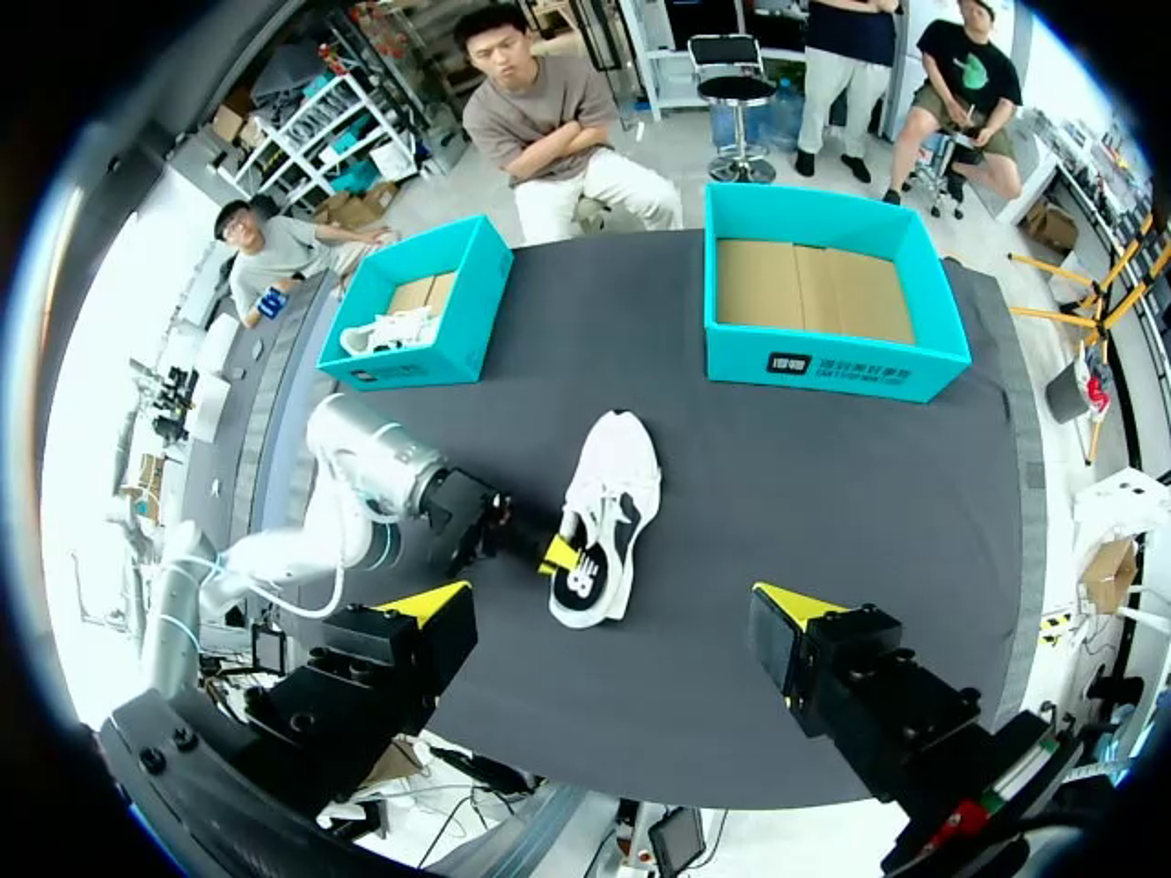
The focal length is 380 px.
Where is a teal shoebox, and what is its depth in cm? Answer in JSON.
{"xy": [794, 315], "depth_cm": 54.0}
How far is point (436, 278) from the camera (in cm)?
76.2
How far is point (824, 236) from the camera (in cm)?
53.1
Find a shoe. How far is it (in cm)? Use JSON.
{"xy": [612, 494], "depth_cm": 46.3}
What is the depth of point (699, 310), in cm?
58.5
